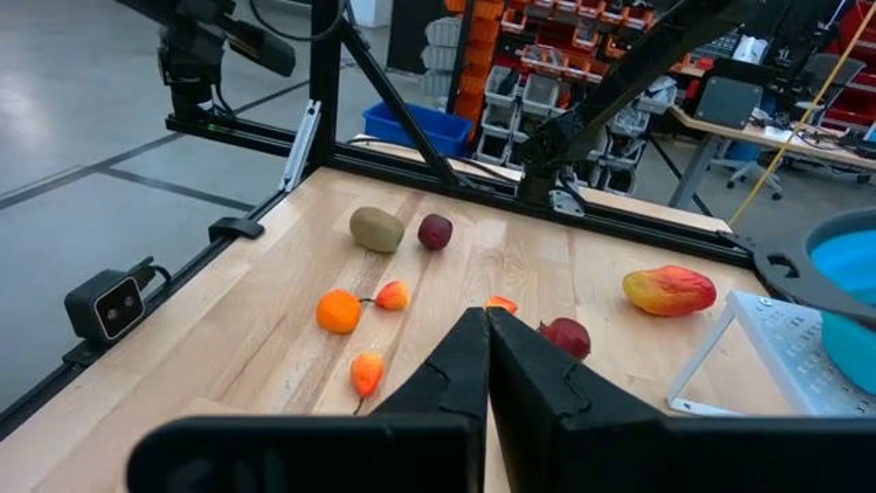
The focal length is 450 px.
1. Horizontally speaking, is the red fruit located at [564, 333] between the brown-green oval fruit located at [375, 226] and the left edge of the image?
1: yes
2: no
2: no
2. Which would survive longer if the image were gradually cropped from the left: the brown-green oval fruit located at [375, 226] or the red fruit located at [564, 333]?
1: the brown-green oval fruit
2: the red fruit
2: the red fruit
